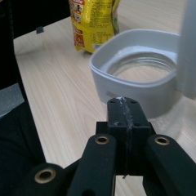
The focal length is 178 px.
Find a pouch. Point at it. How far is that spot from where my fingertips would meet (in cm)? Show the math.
Where the fingertips would meet: at (117, 111), depth ≈ 11.2 cm
Pouch: at (94, 20), depth ≈ 30.0 cm
Ahead = object depth - fingertip depth = 30.0 - 11.2 = 18.8 cm
Right of the fingertips ≈ -2.4 cm
Down from the fingertips ≈ -14.0 cm
Distance = √(ahead² + right² + down²) = √(18.8² + (-2.4)² + (-14.0)²) = 23.6 cm
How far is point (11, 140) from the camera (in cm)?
34.8
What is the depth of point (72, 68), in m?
0.344
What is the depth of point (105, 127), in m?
0.092
